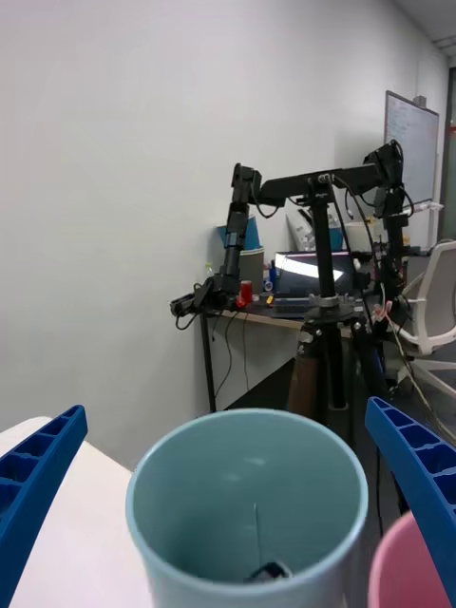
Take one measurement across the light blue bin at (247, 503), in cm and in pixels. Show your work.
Real size ≈ 15.3 cm
Edges: (125, 508), (367, 508)
Size in the image = 367 − 125 = 242 px
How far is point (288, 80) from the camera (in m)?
2.26
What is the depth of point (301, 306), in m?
1.66
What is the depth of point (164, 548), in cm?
28.8
